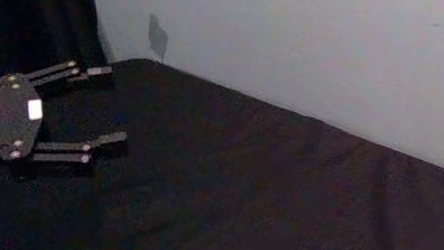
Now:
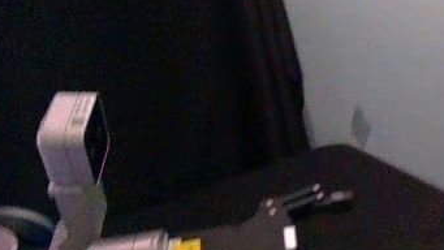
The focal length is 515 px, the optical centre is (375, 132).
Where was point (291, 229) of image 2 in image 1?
[36, 102]
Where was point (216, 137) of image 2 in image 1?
out of view
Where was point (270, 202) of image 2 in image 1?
[13, 78]
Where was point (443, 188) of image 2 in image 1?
[240, 90]
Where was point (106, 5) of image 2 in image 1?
out of view
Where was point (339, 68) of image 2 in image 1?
out of view
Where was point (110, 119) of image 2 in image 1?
out of view
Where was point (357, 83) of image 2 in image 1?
out of view
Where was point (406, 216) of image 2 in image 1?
[200, 115]
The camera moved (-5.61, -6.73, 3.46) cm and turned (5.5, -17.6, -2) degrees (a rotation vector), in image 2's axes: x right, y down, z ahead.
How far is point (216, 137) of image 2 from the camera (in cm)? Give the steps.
Same point in image 1: out of view, so can't triangulate
Estimated depth: about 98.7 cm
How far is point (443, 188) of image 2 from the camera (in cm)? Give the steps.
Same point in image 1: (240, 90)
Lens distortion: small
With the camera's turn undone = (240, 90) rotated by (-5.5, 17.6, 2) degrees = (402, 139)
Shift in y = 139 - 188 = -49 px
Pixels from centre = 139 - 132 = 7 px
Depth = (focal length * move down - pixels from centre * move ahead) / shift = (515 * (-6.73) - 7 * 3.46) / (-49) = (-3465.95 - 24.22) / (-49) = -3490.17 / (-49) = 71.2 cm
